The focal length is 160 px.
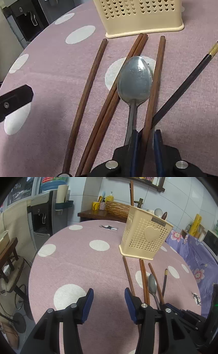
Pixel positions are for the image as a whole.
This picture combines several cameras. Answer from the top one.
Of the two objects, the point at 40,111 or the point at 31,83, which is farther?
the point at 31,83

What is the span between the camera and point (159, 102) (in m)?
0.147

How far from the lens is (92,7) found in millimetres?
433

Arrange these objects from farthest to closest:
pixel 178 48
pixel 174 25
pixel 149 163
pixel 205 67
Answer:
pixel 174 25 → pixel 178 48 → pixel 205 67 → pixel 149 163

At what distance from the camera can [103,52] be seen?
239 mm

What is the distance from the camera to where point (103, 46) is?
0.243 m

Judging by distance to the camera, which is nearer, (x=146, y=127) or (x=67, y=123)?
(x=146, y=127)

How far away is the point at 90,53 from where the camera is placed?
0.251 m

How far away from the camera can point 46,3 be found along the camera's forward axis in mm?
736

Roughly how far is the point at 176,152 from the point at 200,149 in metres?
0.038

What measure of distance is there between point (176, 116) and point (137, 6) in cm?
16.7

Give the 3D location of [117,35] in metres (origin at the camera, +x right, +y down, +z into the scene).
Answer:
(0.012, -0.089, 0.254)

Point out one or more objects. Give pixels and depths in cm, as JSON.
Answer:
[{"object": "dark gold-banded chopstick", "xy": [186, 82], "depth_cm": 14.5}, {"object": "metal spoon", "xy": [134, 81], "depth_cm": 15.9}]

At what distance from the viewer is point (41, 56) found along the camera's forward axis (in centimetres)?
32.2

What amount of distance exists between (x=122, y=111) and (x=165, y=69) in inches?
2.82

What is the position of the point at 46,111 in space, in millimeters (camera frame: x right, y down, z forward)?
(-86, 30, 198)

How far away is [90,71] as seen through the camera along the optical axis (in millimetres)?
211

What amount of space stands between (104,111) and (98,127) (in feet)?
0.061
